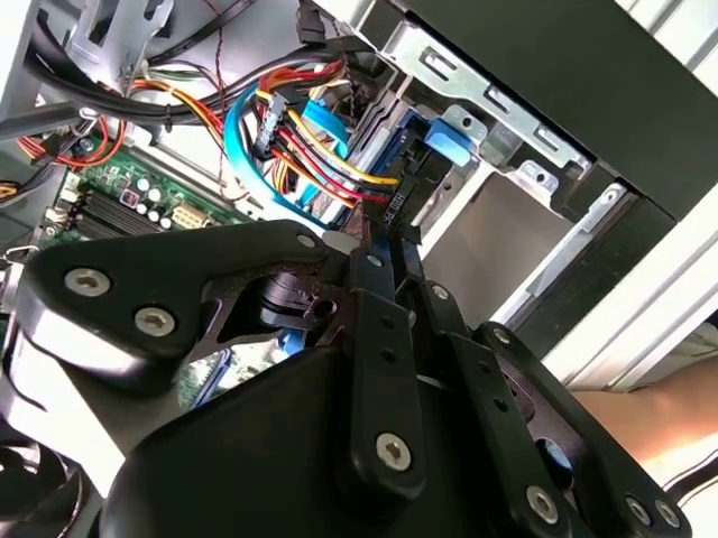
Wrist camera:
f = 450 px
Q: Check whether the distance from the camera to pixel (296,280) exceeds 8 centimetres. Write 1 for yes and 0 for no.
A: 1
Q: Pixel (366,452) nearer to the lens than pixel (711,420)? Write 1 for yes and 0 for no.
A: 1
Q: Let me know the depth of pixel (519,437). Answer in centimeters. Round it. Spell it out.
A: Eight centimetres
Q: I need the depth offset of pixel (26,230) relative to pixel (487,330), please. Answer in centimeters. Round it. Spell it out.
A: Twenty centimetres
Q: Looking at this photo, what's the depth of pixel (210,300)? Answer in centimeters. Round it. Spell it out.
A: Nine centimetres
Q: Distance, pixel (487,330) to pixel (711,420)? Answer in centimeters. Round it. Spell it out.
A: Forty centimetres
